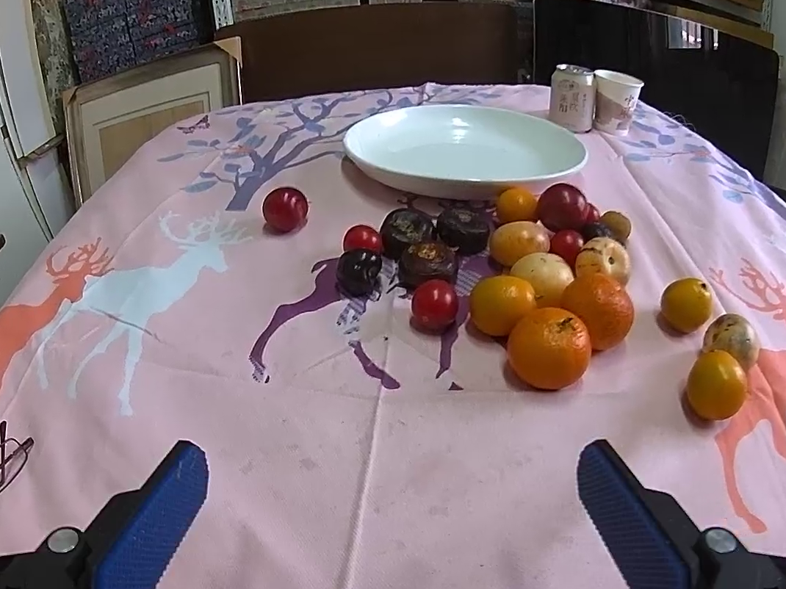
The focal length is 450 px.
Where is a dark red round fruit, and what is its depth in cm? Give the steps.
Pixel: (286, 208)
Edge pixels: (262, 210), (308, 210)
Apparent size = 308 − 262 = 46 px
Actual size ≈ 3.9 cm
Depth = focal length × actual size / apparent size = 450 × 3.9 / 46 = 38.2 cm
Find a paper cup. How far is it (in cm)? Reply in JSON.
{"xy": [616, 92], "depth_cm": 50.9}
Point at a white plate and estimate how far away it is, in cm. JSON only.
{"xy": [461, 153], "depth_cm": 48.1}
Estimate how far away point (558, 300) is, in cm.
26.4
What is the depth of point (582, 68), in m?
0.53
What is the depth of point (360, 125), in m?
0.49
